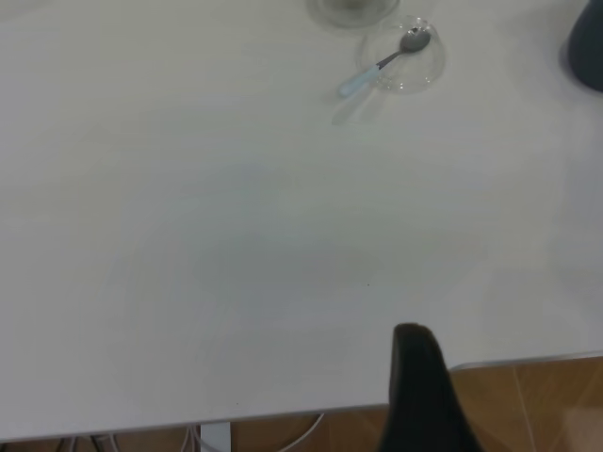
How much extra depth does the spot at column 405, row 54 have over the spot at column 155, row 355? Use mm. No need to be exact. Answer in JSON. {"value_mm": 121}
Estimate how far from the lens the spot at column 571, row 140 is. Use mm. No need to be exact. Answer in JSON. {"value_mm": 540}
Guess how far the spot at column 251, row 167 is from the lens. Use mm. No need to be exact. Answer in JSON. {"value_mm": 542}
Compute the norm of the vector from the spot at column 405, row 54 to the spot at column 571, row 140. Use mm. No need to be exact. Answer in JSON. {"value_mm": 181}
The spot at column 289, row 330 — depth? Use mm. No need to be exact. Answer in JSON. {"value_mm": 475}
